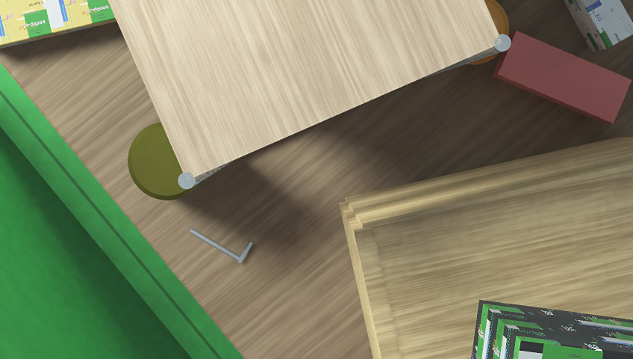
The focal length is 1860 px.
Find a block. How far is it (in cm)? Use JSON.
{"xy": [562, 78], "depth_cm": 163.5}
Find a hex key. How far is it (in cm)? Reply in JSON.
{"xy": [223, 248], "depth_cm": 167.7}
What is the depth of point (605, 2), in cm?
159.2
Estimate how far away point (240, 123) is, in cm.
99.7
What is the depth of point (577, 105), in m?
1.64
